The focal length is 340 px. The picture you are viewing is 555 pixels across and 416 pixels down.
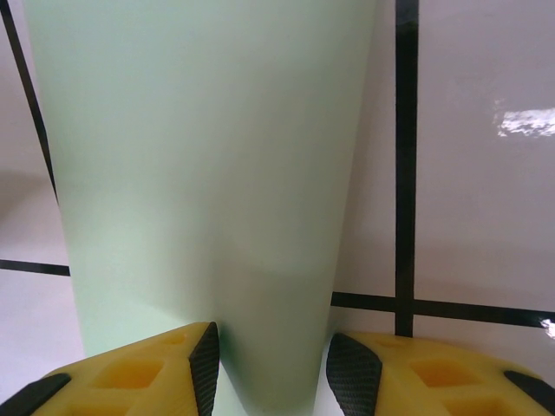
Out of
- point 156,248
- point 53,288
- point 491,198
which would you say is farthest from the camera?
point 53,288

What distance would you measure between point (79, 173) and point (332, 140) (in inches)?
2.62

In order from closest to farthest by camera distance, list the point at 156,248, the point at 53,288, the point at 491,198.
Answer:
the point at 491,198, the point at 156,248, the point at 53,288

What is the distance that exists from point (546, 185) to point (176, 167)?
7.1 cm

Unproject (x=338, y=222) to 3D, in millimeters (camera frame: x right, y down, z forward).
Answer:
(12, 2, 70)

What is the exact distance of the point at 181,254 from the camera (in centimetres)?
8.5

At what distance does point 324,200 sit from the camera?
2.69 inches

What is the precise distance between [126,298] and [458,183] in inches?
3.54

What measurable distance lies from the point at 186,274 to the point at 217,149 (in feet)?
0.113

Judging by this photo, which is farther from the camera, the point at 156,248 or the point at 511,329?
the point at 156,248

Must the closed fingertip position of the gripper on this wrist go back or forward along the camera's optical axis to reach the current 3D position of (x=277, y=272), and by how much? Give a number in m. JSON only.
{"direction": "back", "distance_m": 0.017}

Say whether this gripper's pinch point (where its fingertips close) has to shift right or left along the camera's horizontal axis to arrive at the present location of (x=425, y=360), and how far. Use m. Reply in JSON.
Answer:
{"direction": "right", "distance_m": 0.028}

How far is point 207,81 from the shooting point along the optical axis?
68mm

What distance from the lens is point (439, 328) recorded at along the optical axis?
2.81 inches

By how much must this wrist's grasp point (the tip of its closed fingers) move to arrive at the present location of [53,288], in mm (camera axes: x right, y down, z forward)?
(-76, -9, 19)

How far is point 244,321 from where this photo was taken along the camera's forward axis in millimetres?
84

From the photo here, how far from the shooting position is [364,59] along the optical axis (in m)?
0.058

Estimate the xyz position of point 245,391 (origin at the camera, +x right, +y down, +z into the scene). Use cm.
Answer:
(-0.9, 5.0, 9.4)

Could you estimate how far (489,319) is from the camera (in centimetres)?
6.7

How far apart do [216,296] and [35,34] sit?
75mm

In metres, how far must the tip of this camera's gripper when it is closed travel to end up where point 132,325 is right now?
0.046

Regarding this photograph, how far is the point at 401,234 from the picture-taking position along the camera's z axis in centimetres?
6.7

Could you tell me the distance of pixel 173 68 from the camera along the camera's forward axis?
6.9 cm

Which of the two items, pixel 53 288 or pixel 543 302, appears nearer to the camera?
pixel 543 302

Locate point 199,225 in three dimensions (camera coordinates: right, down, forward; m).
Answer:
(-0.018, 0.003, 0.080)
